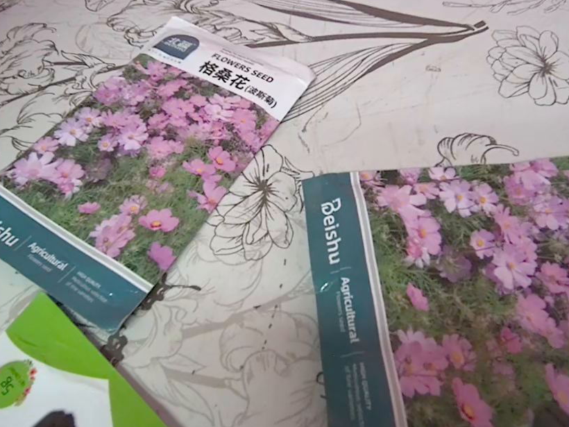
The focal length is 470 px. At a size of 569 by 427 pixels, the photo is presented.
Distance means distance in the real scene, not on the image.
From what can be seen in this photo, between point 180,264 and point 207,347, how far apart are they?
3.9 cm

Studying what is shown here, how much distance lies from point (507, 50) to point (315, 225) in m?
0.170

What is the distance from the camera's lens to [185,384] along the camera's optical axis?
7.33 inches

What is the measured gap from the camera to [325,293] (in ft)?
0.609

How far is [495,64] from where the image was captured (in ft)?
0.869

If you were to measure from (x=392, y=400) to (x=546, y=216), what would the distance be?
4.02 inches

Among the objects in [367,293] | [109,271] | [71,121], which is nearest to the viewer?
[367,293]

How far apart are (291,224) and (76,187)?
0.361 feet

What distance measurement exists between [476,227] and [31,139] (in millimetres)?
240

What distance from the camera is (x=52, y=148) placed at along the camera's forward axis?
0.817 feet

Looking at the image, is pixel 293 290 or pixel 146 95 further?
pixel 146 95

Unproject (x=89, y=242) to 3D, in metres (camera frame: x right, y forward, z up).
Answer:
(-0.090, 0.221, -0.011)

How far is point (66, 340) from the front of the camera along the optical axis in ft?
0.649

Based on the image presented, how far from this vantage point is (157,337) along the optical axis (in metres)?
0.198

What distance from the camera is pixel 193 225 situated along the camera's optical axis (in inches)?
8.73

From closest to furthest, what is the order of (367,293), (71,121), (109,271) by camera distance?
(367,293), (109,271), (71,121)

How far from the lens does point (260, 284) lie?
0.207 meters

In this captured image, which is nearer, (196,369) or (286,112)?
(196,369)

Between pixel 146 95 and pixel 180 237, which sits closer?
pixel 180 237

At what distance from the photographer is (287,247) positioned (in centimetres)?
21.5

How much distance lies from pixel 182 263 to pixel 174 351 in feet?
0.123

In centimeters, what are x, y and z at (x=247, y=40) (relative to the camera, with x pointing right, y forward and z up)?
(-2.4, 29.9, 10.6)

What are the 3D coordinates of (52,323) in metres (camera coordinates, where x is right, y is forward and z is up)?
(-0.096, 0.202, -0.041)
